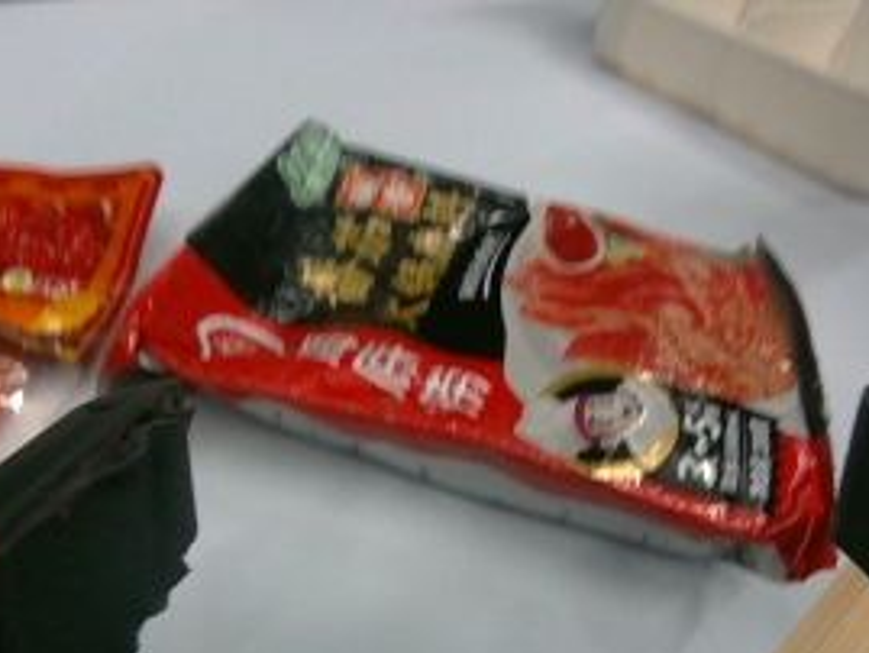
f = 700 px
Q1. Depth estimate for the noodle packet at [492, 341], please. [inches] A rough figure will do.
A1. 9 inches

